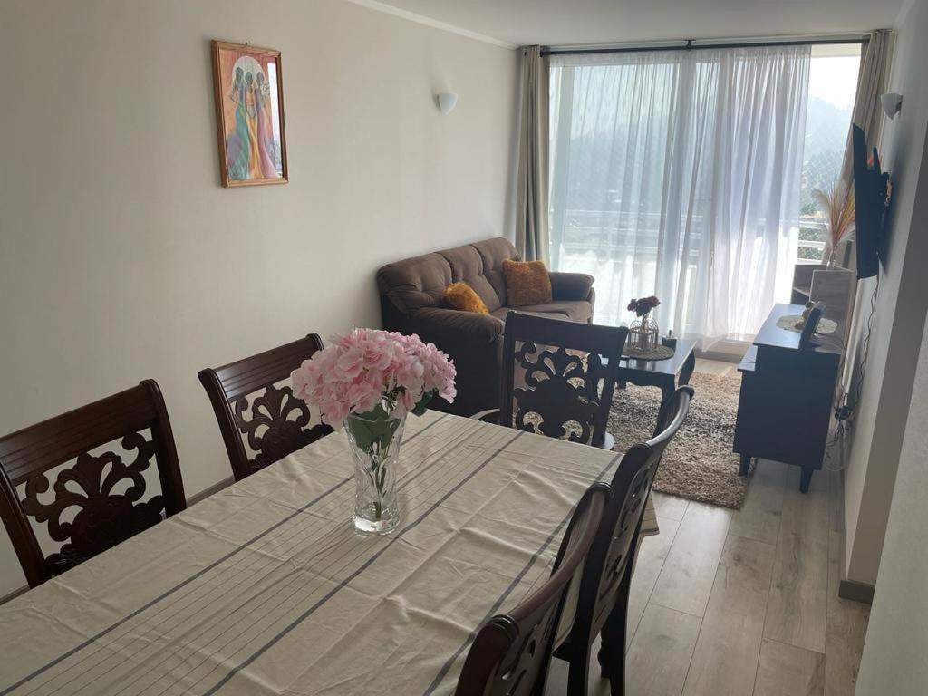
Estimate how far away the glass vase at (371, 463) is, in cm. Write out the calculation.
Edge pixels: (376, 408), (369, 534)
Real size ≈ 27.4 cm
Size in pixels = sqrt((376 - 369)^2 + (534 - 408)^2) = 126 px
Focal length ≈ 710 px
Distance from the camera = focal length * real size / size in pixels = 710 * 27.4 / 126 = 154.4 cm
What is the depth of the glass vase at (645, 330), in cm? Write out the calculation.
Edge pixels: (646, 314), (646, 353)
Real size ≈ 24.1 cm
Size in pixels = 353 - 314 = 39 px
Distance from the camera = focal length * real size / size in pixels = 710 * 24.1 / 39 = 438.7 cm
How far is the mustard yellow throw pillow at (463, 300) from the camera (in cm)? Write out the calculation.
Edge pixels: (443, 300), (487, 307)
Real size ≈ 28.5 cm
Size in pixels = sqrt((487 - 443)^2 + (307 - 300)^2) = 45 px
Distance from the camera = focal length * real size / size in pixels = 710 * 28.5 / 45 = 449.7 cm
